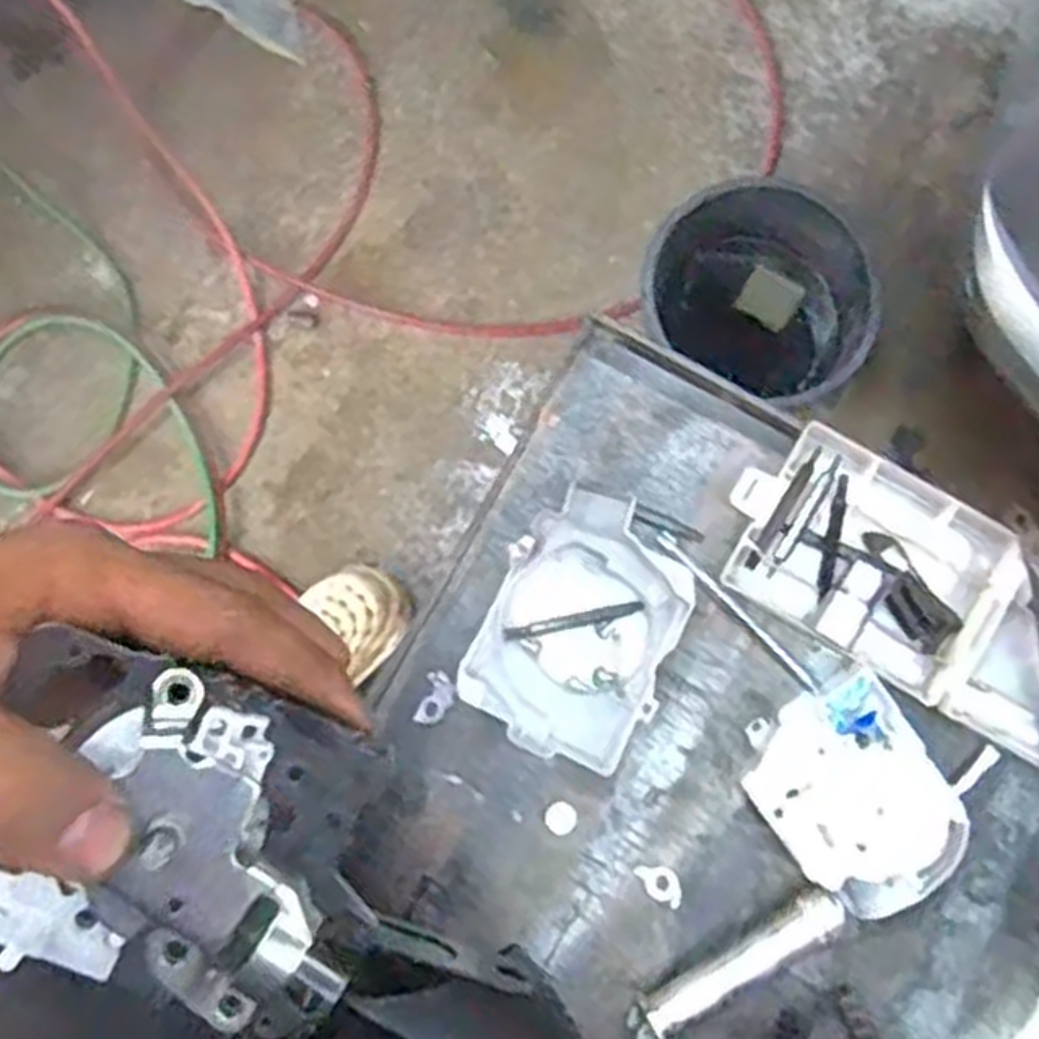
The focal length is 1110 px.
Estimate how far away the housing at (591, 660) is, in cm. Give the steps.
Endpoints: (632, 500), (521, 749)
Actual size ≈ 12.1 cm
Size in the image = √((632 − 521)² + (749 − 500)²) = 273 px
Distance from the camera = focal length × actual size / size in the image = 1110 × 12.1 / 273 = 49.2 cm
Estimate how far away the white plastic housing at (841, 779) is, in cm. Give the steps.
Endpoints: (781, 708), (938, 887)
Actual size ≈ 10.1 cm
Size in the image = √((938 − 781)² + (887 − 708)²) = 238 px
Distance from the camera = focal length × actual size / size in the image = 1110 × 10.1 / 238 = 47.1 cm
